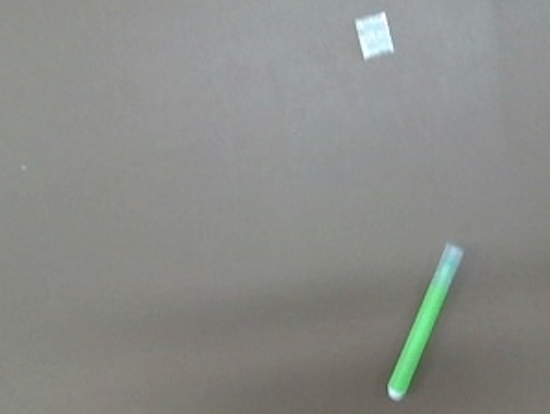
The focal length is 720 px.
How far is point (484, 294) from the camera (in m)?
0.577
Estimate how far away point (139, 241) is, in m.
0.587
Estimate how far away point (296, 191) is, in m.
0.575
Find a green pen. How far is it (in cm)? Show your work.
Pixel: (430, 309)
Edges: (393, 397), (456, 245)
Size in pixels = sqrt((456 - 393)^2 + (397 - 245)^2) = 165 px
Real size ≈ 13.3 cm
Distance = focal length * real size / size in pixels = 720 * 13.3 / 165 = 58.0 cm
